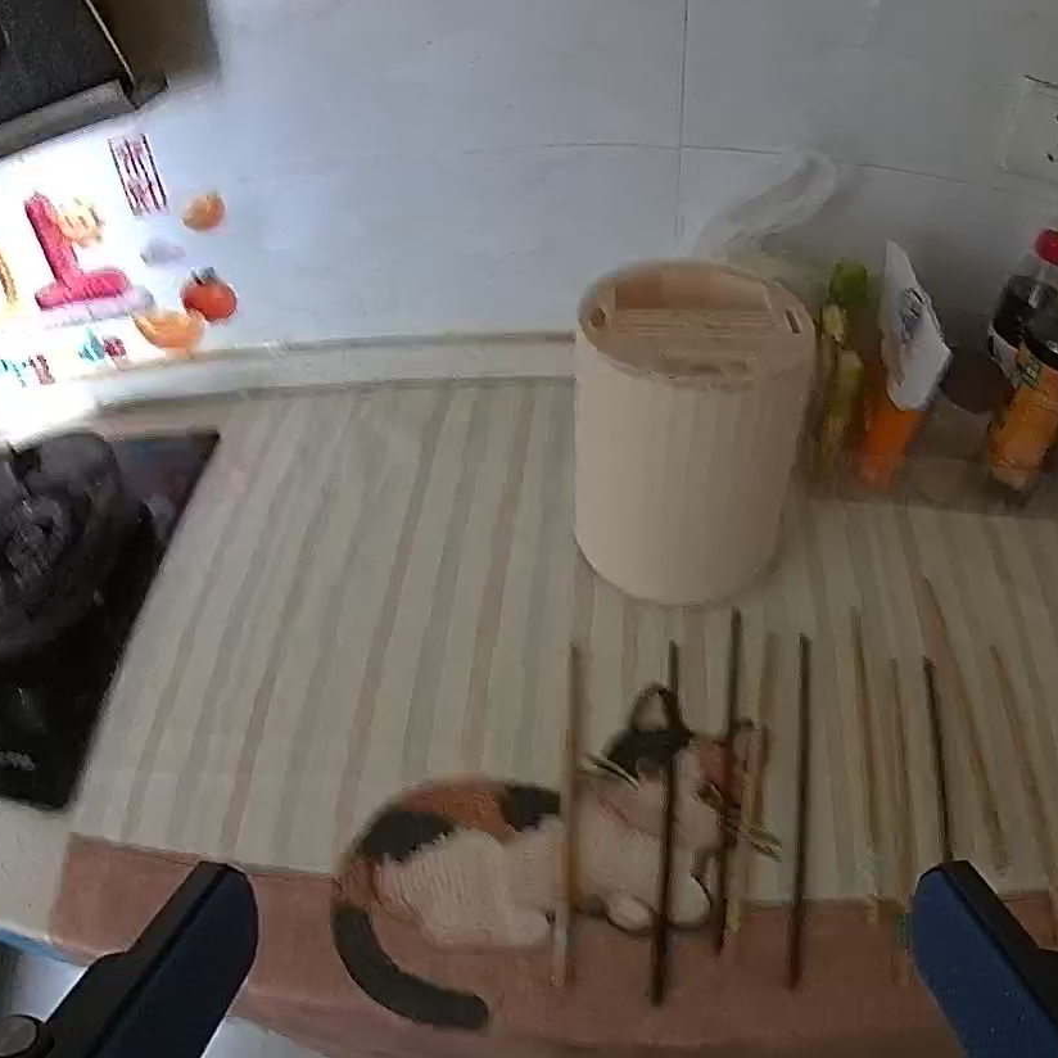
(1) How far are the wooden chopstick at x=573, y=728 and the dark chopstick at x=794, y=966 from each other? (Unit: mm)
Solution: About 206 mm, straight-line.
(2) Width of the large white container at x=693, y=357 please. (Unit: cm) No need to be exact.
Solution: Probably around 14 cm.
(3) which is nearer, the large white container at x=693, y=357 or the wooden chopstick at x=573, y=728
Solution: Looks like the large white container.
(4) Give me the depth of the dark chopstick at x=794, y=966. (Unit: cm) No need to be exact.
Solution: Roughly 42 cm from the viewpoint.
